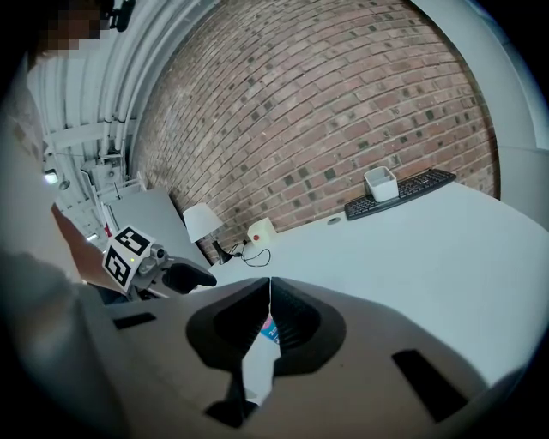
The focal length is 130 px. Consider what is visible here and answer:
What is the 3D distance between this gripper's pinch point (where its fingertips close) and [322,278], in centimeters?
22.1

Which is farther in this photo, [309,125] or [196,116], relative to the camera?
[196,116]

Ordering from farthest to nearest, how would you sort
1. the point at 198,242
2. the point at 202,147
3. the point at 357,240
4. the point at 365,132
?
the point at 198,242, the point at 202,147, the point at 365,132, the point at 357,240

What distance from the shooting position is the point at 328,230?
46.3cm

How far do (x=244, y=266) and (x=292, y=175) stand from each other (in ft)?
1.514

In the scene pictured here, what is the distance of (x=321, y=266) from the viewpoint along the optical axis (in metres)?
0.310

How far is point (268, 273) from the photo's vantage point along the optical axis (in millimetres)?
405

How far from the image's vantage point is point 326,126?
445mm

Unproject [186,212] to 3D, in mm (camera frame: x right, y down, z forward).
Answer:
(-467, -21, 618)

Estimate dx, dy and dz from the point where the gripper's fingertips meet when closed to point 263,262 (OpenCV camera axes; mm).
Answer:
(-34, 128, 381)

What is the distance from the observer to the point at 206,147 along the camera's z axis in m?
0.698

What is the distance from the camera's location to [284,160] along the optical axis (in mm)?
569

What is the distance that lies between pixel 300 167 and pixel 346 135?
0.773ft

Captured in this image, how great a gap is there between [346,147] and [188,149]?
0.968 metres

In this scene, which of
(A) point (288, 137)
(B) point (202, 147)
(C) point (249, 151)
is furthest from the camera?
(B) point (202, 147)

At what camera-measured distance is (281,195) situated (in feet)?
2.111

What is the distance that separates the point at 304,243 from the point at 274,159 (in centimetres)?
40.2

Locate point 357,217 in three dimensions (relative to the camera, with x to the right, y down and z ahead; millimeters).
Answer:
(291, 4, 411)

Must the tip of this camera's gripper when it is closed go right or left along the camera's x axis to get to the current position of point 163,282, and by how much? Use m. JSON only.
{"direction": "left", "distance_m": 0.176}

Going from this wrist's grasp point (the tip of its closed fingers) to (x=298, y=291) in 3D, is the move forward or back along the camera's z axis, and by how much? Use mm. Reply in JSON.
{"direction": "back", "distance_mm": 25}

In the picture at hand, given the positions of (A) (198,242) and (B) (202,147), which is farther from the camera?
(A) (198,242)

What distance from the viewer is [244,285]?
0.093 m

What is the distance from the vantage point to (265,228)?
65.7 centimetres

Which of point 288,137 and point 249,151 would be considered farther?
point 249,151

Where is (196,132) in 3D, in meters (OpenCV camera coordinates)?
(-0.498, -0.540, 0.681)

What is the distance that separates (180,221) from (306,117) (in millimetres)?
1184

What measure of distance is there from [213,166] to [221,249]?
50.6cm
